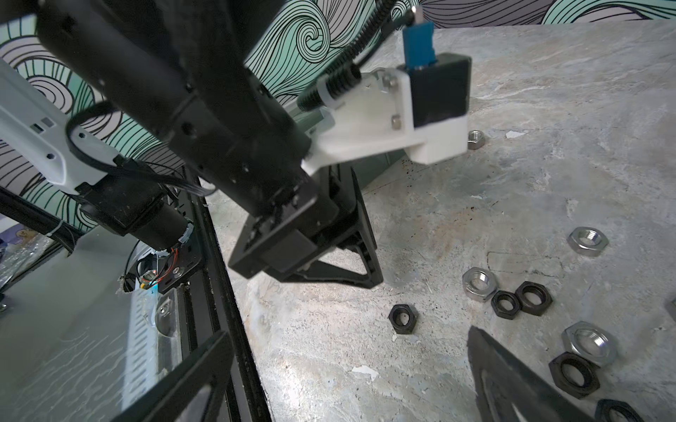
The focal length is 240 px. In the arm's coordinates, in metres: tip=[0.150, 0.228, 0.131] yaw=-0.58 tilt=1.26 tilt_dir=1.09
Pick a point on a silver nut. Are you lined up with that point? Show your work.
Silver nut: at (585, 339)
Spot straight below the gripper: (397, 397)
Offset right in the picture ≈ 0.133 m
Offset up in the picture ≈ 0.021 m
Picture right, in the arm's axes = (cos(yaw), sin(yaw)) = (cos(-0.58), sin(-0.58)) = (0.836, -0.548)
Picture up, in the arm's axes = (-sin(yaw), cos(yaw)) = (0.548, 0.836)
Move = offset right × picture right + offset up × picture up = 0.133 × (0.836, -0.548) + 0.021 × (0.548, 0.836) = (0.123, -0.055) m
New position = tip + move = (0.150, 0.228) + (0.123, -0.055) = (0.273, 0.173) m
Distance to move = √(0.123² + (-0.055)²) = 0.135 m
Lined up (within 0.02 m)? 0.135 ≥ 0.02, so no
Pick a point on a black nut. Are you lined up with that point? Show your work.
Black nut: at (567, 358)
Spot straight below the gripper: (397, 397)
Offset right in the picture ≈ 0.116 m
Offset up in the picture ≈ 0.011 m
Picture right, in the arm's axes = (cos(yaw), sin(yaw)) = (cos(-0.58), sin(-0.58)) = (0.836, -0.548)
Picture up, in the arm's axes = (-sin(yaw), cos(yaw)) = (0.548, 0.836)
Move = offset right × picture right + offset up × picture up = 0.116 × (0.836, -0.548) + 0.011 × (0.548, 0.836) = (0.103, -0.054) m
New position = tip + move = (0.150, 0.228) + (0.103, -0.054) = (0.253, 0.174) m
Distance to move = √(0.103² + (-0.054)²) = 0.116 m
Lined up (within 0.02 m)? 0.116 ≥ 0.02, so no
